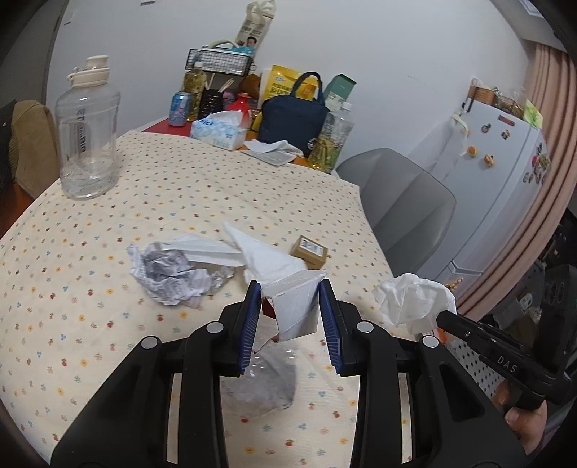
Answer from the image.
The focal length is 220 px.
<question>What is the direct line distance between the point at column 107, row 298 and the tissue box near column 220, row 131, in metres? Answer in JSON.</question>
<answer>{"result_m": 0.475}</answer>
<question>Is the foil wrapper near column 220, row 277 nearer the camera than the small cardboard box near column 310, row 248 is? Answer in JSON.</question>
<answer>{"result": true}</answer>
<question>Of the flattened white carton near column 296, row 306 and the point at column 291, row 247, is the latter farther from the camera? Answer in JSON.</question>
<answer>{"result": true}</answer>
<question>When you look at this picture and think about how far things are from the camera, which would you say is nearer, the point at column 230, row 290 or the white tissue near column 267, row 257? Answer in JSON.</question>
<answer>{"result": "white tissue near column 267, row 257"}</answer>
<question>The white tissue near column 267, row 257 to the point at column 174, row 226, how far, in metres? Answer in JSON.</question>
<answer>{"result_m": 0.162}</answer>
